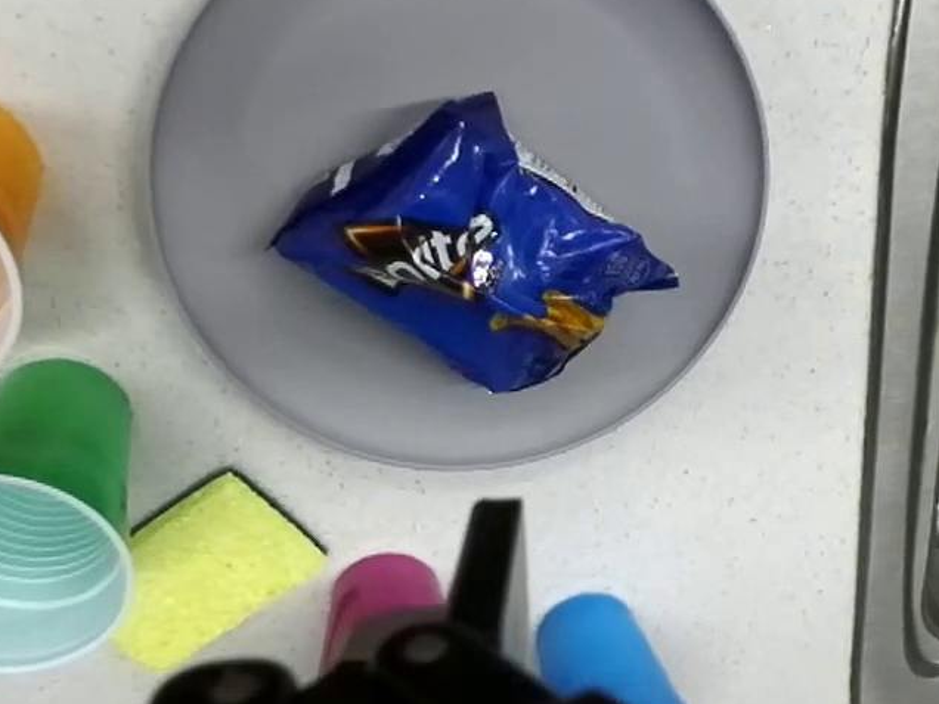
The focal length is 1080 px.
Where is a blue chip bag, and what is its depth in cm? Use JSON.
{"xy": [487, 248], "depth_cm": 43.3}
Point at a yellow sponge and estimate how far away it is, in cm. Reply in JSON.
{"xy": [213, 576], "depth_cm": 52.8}
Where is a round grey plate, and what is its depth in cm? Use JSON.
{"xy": [647, 73], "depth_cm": 46.1}
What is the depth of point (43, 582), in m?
0.442
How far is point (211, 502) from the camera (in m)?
0.508
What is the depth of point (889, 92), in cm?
49.7
